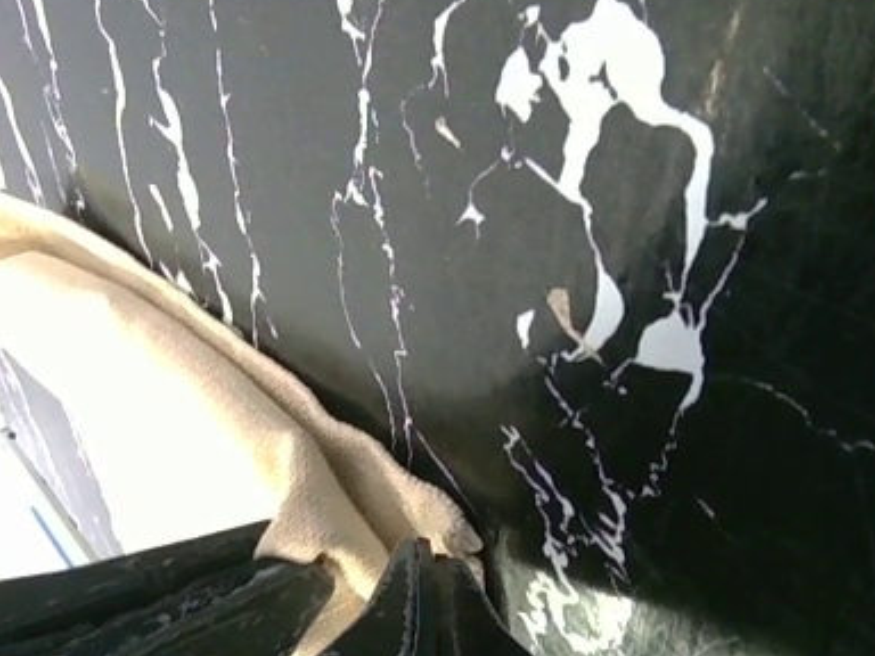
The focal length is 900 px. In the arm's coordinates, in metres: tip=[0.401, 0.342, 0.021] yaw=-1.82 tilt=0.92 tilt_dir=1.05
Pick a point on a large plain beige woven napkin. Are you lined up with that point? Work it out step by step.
Large plain beige woven napkin: at (140, 365)
Where the gripper would land if it went straight down: (433, 565)
Gap right in the image: about -0.106 m
Gap up in the image: about -0.009 m (measured parallel to the ground, though from here the point appears above the landing spot)
Image right, in the arm's axes = (cos(yaw), sin(yaw)) = (cos(-1.82), sin(-1.82)) = (-0.247, -0.969)
Image up, in the arm's axes = (-sin(yaw), cos(yaw)) = (0.969, -0.247)
Move = gap right * image right + gap up * image up = -0.106 * (-0.247, -0.969) + (-0.009) * (0.969, -0.247) = (0.017, 0.105) m
Target = tip + move = (0.401, 0.342) + (0.017, 0.105) = (0.418, 0.447) m
Length of the move = sqrt(0.017^2 + 0.105^2) = 0.106 m
Lined up (within 0.02 m)? 0.106 >= 0.02, so no
